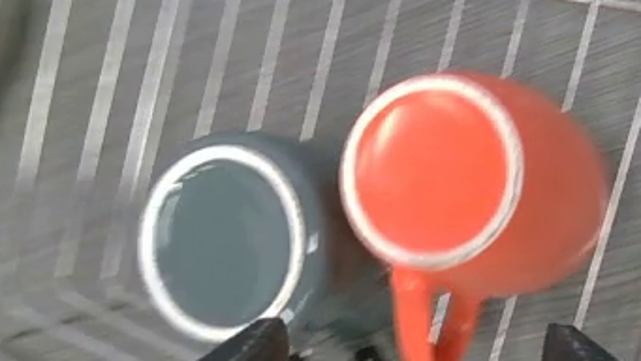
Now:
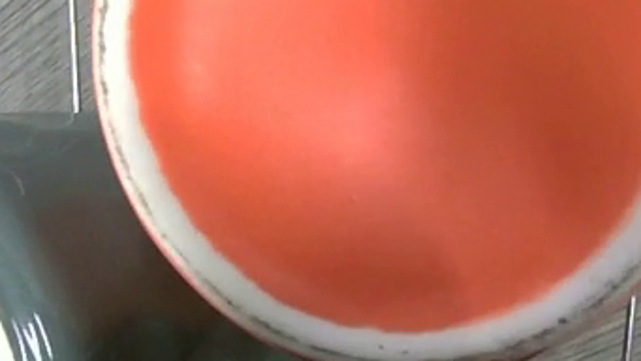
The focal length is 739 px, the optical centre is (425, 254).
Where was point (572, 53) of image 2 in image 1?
[542, 173]
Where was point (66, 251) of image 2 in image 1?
[330, 206]
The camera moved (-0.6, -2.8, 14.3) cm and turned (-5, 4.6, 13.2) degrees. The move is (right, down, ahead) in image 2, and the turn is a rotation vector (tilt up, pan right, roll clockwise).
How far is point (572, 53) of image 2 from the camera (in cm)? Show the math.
In image 1: (542, 173)
Lens distortion: small
Without the rotation = (542, 173) rotated by (5, -4.6, -13.2) degrees = (455, 90)
Shift in x = 455 - 572 = -117 px
Pixels from centre = 455 - 425 = 30 px
Depth = (focal length * move right - pixels from centre * move ahead) / shift = (739 * (-0.6) - 30 * 14.3) / (-117) = (-443.4 - 429) / (-117) = -872.4 / (-117) = 7.5 cm
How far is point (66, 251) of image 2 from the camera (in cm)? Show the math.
In image 1: (330, 206)
Lens distortion: small
Without the rotation = (330, 206) rotated by (5, -4.6, -13.2) degrees = (252, 171)
Shift in x = 252 - 66 = 186 px
Pixels from centre = 252 - 425 = -173 px
Depth = (focal length * move right - pixels from centre * move ahead) / shift = (739 * (-0.6) - (-173) * 14.3) / 186 = (-443.4 - (-2473.9)) / 186 = 2030.5 / 186 = 10.9 cm
